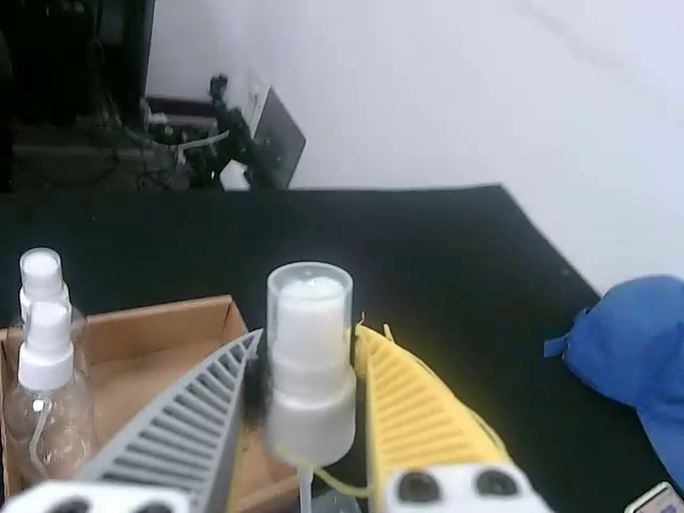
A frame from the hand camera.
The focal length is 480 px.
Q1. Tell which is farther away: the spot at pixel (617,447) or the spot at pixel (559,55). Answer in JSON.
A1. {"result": "spot at pixel (559,55)"}

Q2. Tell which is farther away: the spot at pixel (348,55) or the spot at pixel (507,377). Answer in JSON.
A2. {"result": "spot at pixel (348,55)"}

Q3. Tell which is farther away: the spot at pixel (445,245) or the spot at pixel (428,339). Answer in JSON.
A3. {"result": "spot at pixel (445,245)"}

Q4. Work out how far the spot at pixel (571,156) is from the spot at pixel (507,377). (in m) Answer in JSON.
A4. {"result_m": 0.373}

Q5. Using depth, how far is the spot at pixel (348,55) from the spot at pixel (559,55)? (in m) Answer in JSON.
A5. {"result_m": 0.554}

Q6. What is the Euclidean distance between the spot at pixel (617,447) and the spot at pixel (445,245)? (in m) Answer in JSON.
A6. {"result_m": 0.292}

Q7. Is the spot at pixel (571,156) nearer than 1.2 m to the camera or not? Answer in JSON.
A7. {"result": true}

